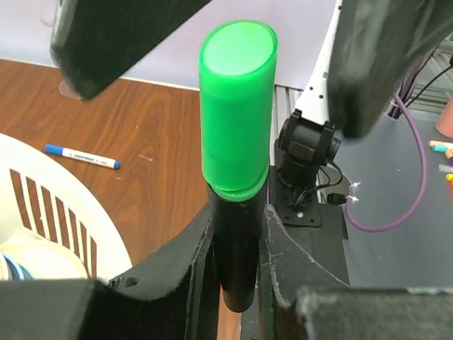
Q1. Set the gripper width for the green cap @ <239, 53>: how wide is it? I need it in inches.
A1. around 0.6 in

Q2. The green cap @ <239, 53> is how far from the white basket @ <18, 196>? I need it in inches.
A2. around 18.7 in

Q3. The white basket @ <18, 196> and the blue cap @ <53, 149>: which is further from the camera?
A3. the blue cap

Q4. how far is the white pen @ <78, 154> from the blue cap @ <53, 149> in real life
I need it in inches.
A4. around 1.6 in

